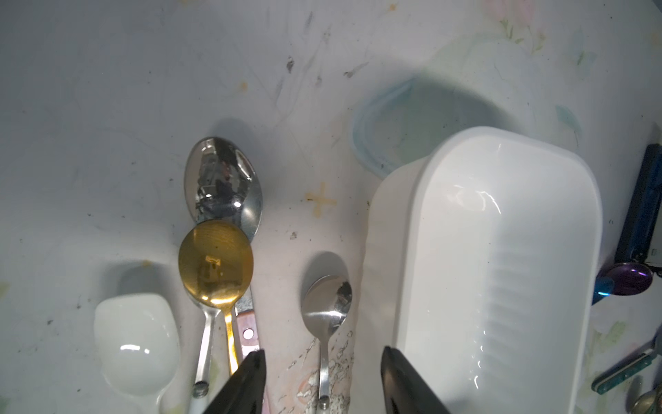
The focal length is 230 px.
> How far forward until the jaws are level with the white spoon near (136, 338) in centimetres? A rough figure will do.
around 2 cm
> Is the large silver spoon near (221, 184) less than 5 cm from where the fingers end?
no
> Is the gripper to the left of the white spoon near (136, 338) in the image?
no
> does the small spoon near (327, 299) fall within 10 cm of gripper tips
yes
